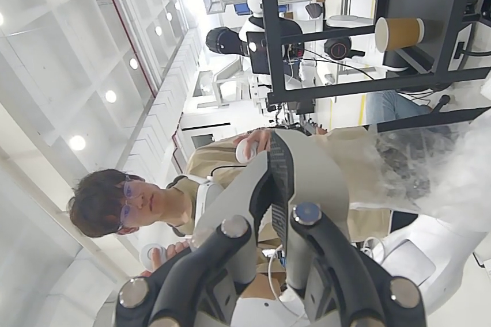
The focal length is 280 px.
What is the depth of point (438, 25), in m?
0.540
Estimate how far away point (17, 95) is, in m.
2.500
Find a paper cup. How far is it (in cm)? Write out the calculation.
Pixel: (393, 34)
Edges: (374, 34), (423, 34)
Size in pixels = 423 - 374 = 49 px
Actual size: about 10.6 cm
Depth = focal length * actual size / size in pixels = 280 * 10.6 / 49 = 60.6 cm
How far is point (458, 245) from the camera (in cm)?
34.4
